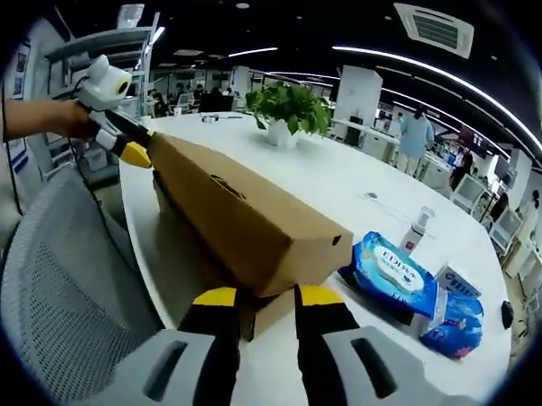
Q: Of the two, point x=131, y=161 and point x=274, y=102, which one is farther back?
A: point x=274, y=102
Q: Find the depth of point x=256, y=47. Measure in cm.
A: ~428.2 centimeters
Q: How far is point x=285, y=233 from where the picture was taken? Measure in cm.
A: ~9.3 centimeters
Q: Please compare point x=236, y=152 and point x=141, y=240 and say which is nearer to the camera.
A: point x=141, y=240
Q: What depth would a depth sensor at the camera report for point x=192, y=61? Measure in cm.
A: ~481.9 centimeters
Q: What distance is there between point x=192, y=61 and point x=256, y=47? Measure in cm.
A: ~238.2 centimeters
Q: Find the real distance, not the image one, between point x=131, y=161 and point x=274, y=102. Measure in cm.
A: ~59.3 centimeters
